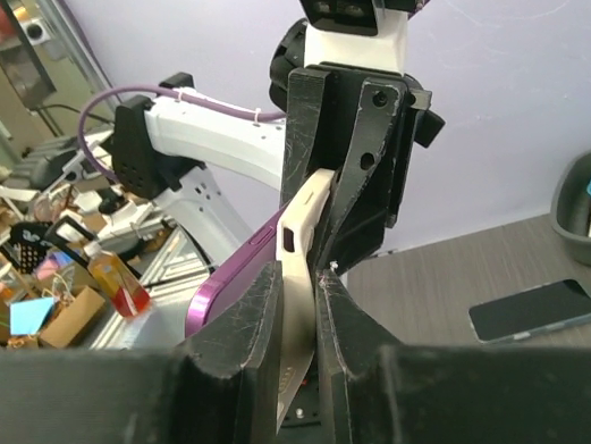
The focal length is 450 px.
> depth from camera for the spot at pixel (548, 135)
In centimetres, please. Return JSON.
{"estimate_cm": 73.1}
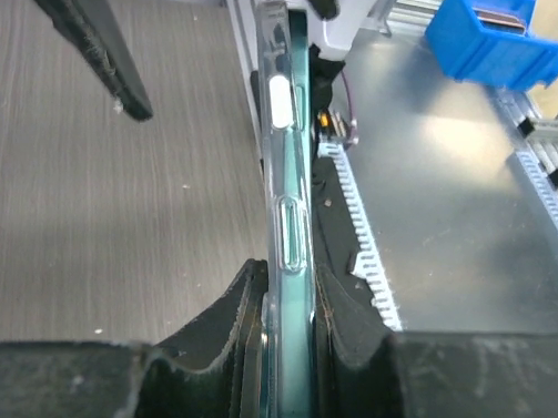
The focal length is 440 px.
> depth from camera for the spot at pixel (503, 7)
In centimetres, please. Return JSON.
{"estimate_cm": 81.2}
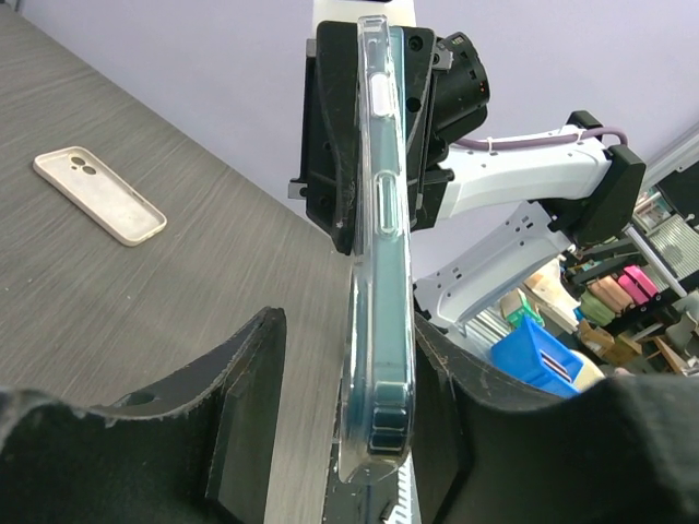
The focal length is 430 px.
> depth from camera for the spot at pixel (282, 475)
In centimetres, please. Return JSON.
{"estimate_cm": 45.2}
